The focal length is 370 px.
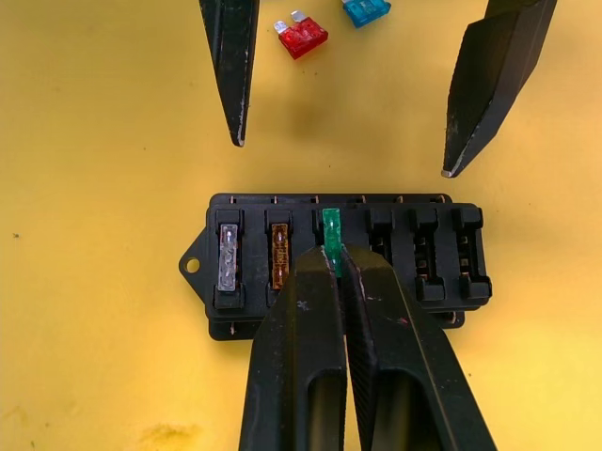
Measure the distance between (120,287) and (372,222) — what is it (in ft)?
0.296

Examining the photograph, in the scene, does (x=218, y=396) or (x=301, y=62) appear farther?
(x=301, y=62)

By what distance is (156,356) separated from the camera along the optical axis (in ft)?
0.411

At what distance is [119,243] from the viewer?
0.431 ft

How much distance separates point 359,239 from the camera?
0.408 feet

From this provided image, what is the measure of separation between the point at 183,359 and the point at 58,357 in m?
0.041

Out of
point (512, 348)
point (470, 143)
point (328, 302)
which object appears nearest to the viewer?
point (328, 302)

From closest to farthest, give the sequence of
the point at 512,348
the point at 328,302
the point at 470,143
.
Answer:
the point at 328,302 → the point at 470,143 → the point at 512,348

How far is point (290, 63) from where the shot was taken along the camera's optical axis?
15.5 centimetres

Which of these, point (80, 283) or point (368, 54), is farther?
point (368, 54)

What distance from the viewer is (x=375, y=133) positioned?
15.3 cm

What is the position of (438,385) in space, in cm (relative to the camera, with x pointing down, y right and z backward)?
(2.6, 2.2, -5.7)

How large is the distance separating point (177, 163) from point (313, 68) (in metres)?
0.070

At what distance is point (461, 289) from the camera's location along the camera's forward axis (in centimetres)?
12.2

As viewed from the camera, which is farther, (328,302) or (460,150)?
(460,150)

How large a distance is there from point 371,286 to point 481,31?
0.086 m

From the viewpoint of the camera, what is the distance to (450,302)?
121 millimetres

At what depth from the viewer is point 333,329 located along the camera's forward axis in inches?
2.49

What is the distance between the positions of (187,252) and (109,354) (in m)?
0.043

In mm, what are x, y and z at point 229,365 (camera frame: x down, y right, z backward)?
(50, -25, -128)

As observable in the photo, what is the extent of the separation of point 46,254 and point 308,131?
10.6 cm

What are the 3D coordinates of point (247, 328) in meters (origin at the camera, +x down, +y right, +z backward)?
(0.036, -0.018, -0.125)

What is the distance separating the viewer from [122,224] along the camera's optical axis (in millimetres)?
133
